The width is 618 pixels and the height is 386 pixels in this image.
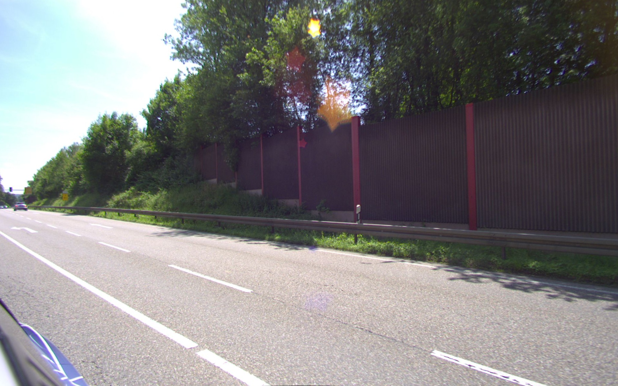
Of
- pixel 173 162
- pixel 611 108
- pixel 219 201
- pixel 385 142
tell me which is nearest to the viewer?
pixel 611 108

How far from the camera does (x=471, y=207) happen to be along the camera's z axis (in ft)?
30.6

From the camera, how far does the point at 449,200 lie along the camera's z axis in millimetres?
9758

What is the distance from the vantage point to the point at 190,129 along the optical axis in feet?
86.7

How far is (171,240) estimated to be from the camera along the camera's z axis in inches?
450

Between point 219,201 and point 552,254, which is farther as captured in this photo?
point 219,201

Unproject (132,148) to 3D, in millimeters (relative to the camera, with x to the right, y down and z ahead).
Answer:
(-22254, -5535, 41637)

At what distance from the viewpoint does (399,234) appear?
28.8 feet

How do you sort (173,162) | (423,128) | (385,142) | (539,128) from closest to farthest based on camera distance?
1. (539,128)
2. (423,128)
3. (385,142)
4. (173,162)

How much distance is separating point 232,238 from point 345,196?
466 centimetres

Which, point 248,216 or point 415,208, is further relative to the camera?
point 248,216

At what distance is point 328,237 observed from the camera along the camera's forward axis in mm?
10569

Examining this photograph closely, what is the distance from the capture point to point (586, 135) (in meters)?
7.52

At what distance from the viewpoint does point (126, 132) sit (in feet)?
127

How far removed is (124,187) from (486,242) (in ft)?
130

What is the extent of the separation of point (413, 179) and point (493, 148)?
2.49 metres

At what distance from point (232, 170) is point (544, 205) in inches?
685

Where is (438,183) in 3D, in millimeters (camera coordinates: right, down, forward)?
(4155, -265, 9950)

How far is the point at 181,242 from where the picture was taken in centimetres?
1098

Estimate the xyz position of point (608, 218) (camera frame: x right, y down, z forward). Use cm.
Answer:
(692, 59, 730)

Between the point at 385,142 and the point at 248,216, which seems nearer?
the point at 385,142

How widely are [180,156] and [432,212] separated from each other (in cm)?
3071

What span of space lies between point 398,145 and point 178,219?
1560cm
